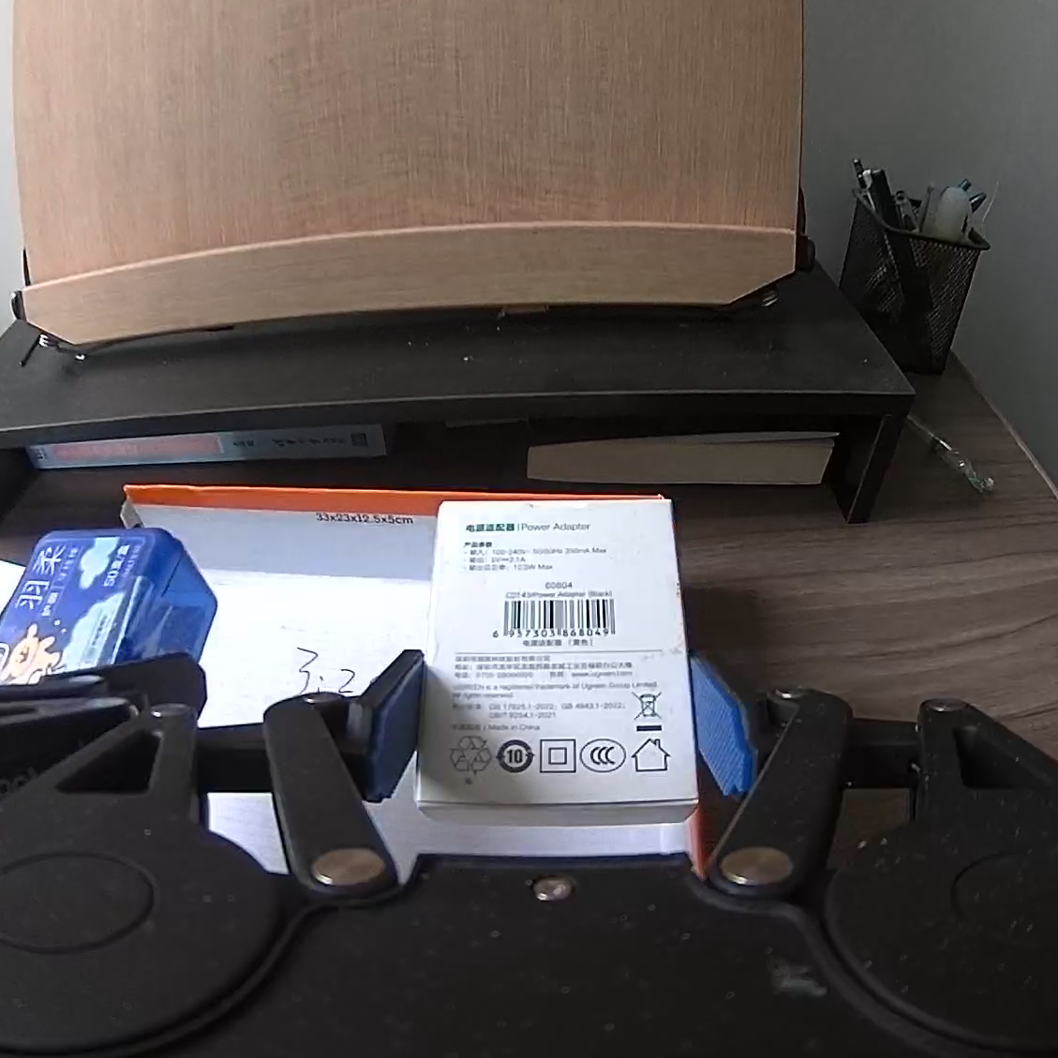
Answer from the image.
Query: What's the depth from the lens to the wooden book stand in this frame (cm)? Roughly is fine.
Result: 26
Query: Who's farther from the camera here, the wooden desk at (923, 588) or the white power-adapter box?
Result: wooden desk
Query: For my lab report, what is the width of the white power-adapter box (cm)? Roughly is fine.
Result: 5
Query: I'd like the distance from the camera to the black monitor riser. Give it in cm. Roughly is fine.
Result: 26
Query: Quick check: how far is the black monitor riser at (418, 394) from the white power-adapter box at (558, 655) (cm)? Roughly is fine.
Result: 15
